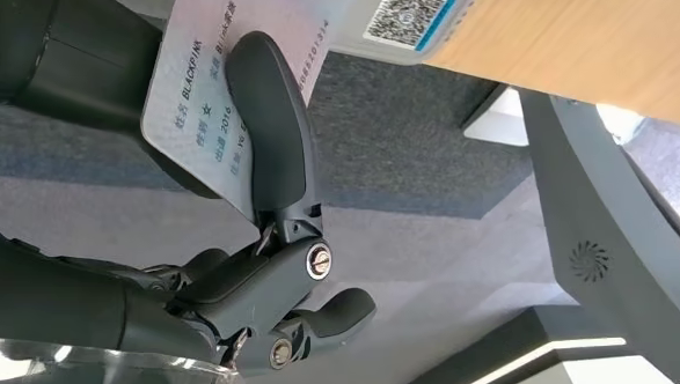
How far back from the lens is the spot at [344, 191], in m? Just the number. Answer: 1.59
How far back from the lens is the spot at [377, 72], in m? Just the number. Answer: 1.21
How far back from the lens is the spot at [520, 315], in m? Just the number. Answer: 2.96
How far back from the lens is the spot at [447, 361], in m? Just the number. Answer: 3.34
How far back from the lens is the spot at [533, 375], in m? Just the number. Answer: 2.86
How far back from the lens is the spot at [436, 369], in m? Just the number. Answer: 3.41
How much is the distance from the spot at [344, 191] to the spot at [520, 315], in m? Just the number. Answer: 1.84
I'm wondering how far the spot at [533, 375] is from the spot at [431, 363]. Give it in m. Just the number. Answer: 0.67
